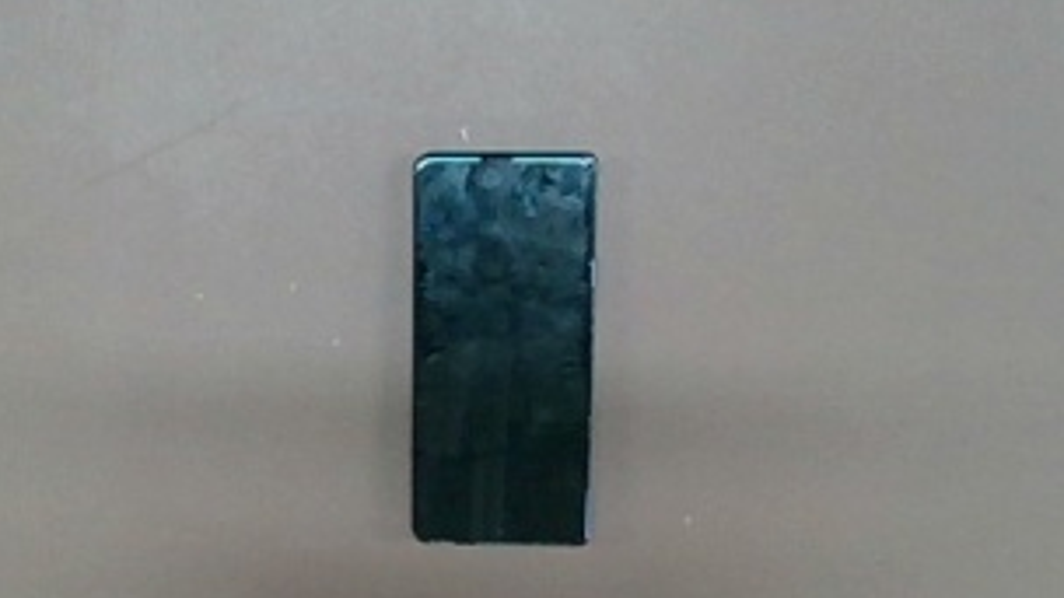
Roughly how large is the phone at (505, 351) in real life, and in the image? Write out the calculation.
Real size ≈ 15.6 cm
Opposite edges: (505, 155), (505, 543)
Size in pixels = 543 − 155 = 388 px
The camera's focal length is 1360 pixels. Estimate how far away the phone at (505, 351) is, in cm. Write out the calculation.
Depth = focal length × real size ÷ size in pixels = 1360 × 15.6 ÷ 388 = 54.7 cm
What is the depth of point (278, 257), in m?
0.54
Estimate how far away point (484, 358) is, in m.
0.54
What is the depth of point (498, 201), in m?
0.53
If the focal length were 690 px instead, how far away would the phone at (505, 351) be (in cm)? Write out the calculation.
Depth = focal length × real size ÷ size in pixels = 690 × 15.6 ÷ 388 = 27.7 cm
